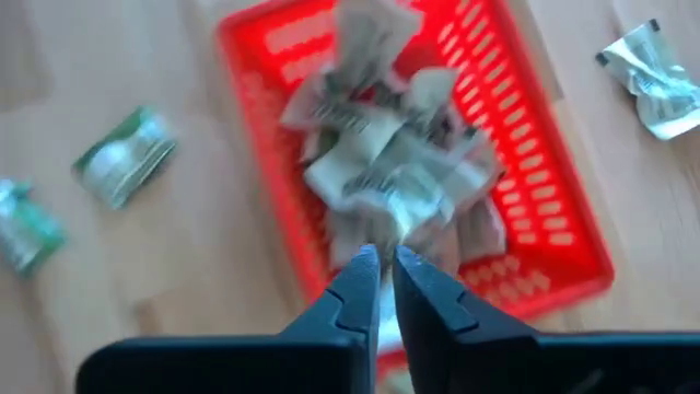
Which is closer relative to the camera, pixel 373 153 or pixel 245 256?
pixel 373 153

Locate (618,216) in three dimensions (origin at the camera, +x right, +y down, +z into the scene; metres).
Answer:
(0.143, 0.009, 0.192)

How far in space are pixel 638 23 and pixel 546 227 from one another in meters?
0.138

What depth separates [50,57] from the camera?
20.1 centimetres

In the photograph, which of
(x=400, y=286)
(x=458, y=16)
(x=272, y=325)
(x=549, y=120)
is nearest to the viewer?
(x=400, y=286)

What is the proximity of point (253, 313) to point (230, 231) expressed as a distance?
0.046m

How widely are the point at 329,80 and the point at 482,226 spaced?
10.5 cm

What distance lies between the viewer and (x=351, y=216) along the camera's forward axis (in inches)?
6.32

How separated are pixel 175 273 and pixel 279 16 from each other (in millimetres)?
141

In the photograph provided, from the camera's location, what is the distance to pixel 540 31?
0.198 metres

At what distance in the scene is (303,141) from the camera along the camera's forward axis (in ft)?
0.575

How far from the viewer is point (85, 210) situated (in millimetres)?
196

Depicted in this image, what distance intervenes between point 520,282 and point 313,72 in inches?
5.61

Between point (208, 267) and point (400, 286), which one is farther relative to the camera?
point (208, 267)

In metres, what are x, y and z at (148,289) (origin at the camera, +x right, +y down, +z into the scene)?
(-0.112, 0.049, 0.193)

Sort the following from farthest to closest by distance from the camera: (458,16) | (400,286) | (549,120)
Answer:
(458,16), (549,120), (400,286)

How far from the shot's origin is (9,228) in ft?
0.615

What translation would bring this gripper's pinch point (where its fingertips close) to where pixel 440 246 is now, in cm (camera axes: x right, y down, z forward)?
(3.1, 0.4, 6.4)

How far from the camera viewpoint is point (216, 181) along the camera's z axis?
0.642 ft

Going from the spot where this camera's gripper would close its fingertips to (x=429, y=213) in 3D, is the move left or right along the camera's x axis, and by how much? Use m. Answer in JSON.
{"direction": "right", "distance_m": 0.022}

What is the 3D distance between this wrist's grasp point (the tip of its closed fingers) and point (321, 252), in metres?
0.056

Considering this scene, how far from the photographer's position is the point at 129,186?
0.634ft

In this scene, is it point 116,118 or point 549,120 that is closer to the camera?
point 549,120

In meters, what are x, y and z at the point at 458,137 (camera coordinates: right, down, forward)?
(0.050, -0.030, 0.173)

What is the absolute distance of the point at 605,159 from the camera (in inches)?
7.63

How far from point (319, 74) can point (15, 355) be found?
0.221 metres

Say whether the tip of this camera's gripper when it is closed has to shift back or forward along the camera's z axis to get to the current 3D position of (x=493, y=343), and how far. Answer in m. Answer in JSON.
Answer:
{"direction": "back", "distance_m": 0.063}
